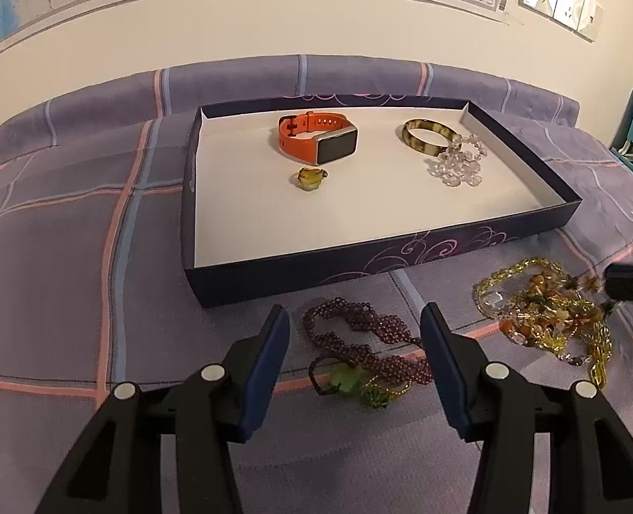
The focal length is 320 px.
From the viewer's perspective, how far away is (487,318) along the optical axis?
6.31 inches

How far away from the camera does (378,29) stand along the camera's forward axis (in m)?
0.315

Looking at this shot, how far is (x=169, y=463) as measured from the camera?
0.104 metres

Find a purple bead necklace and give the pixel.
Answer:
(362, 336)

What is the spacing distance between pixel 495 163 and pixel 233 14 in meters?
0.332

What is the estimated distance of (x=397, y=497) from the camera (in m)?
0.100

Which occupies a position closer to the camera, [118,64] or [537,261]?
[537,261]

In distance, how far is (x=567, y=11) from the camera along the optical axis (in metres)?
0.280

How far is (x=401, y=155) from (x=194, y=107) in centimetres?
24.1

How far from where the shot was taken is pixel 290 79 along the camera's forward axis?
32.4cm

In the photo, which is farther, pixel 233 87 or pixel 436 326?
pixel 233 87

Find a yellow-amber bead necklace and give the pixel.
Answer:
[542, 316]

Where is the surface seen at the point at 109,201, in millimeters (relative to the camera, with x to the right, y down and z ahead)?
(-156, -37, 197)

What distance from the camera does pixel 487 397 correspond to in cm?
6.7

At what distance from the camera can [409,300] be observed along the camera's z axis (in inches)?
6.59

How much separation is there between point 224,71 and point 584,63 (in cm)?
67.9

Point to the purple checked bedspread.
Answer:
(55, 260)

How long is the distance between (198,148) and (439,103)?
0.841 feet

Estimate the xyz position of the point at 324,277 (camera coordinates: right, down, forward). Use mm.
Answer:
(4, 11, 164)

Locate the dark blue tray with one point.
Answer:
(352, 270)

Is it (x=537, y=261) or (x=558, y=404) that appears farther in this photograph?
(x=537, y=261)
